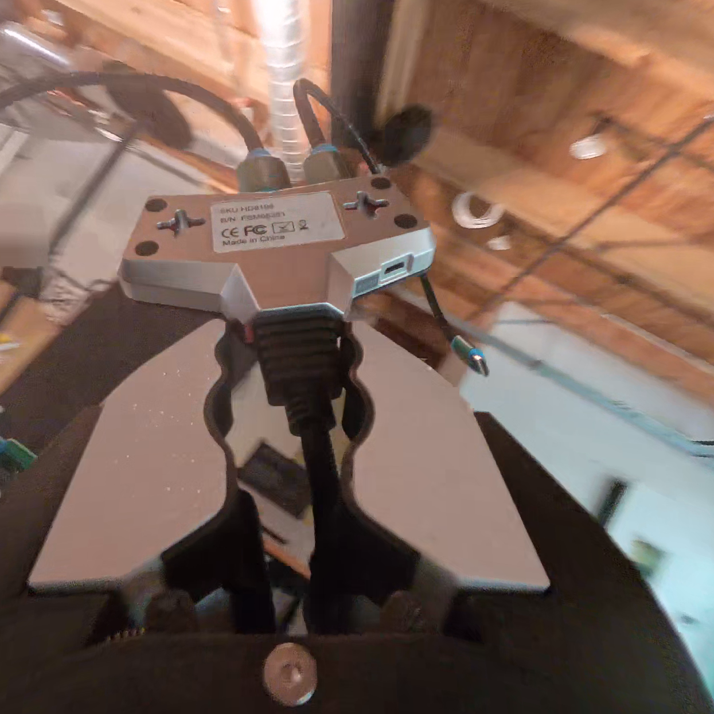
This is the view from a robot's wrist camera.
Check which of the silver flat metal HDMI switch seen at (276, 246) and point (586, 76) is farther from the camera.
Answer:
point (586, 76)
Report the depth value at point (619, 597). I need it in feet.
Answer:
0.2
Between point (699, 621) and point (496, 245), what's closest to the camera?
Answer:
point (496, 245)
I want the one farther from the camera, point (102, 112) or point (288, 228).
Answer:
point (102, 112)
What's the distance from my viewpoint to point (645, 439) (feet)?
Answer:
16.5
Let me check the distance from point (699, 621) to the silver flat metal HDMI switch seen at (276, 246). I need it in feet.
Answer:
20.1
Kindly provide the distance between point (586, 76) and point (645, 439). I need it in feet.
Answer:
12.1
